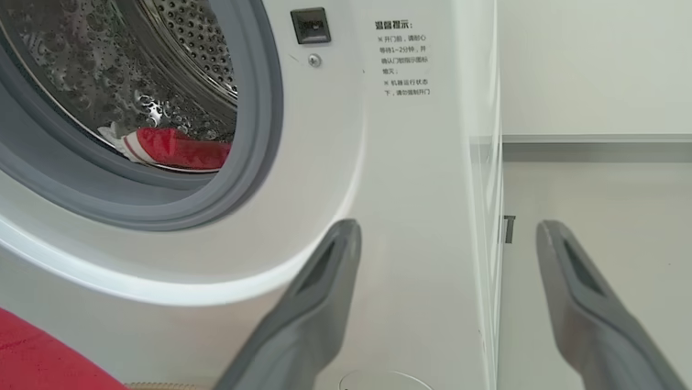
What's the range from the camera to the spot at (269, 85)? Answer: ~30.7 cm
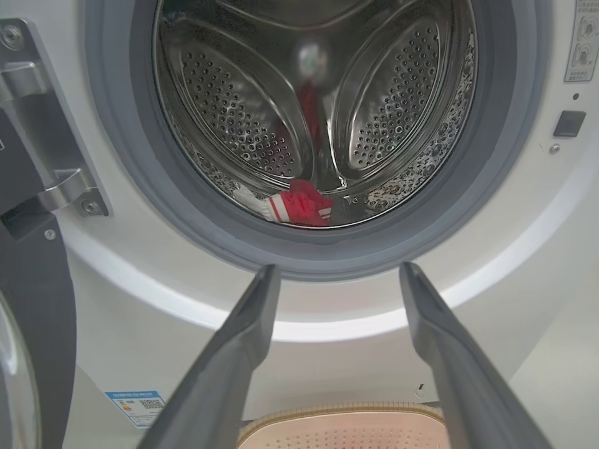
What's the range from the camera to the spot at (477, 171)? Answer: ~24.0 cm
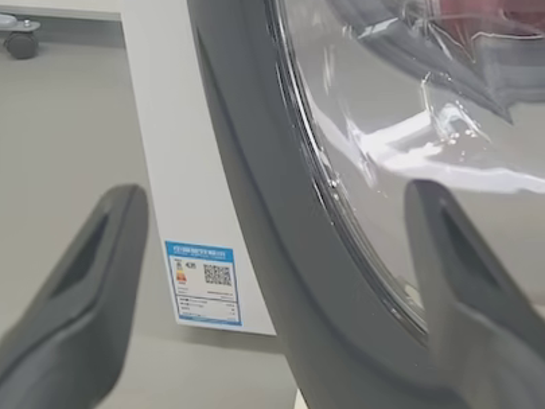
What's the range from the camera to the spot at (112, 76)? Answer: ~108.5 cm
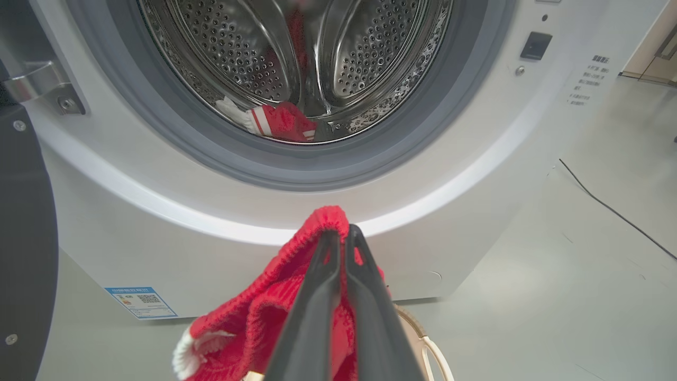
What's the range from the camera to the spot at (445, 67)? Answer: ~23.0 cm
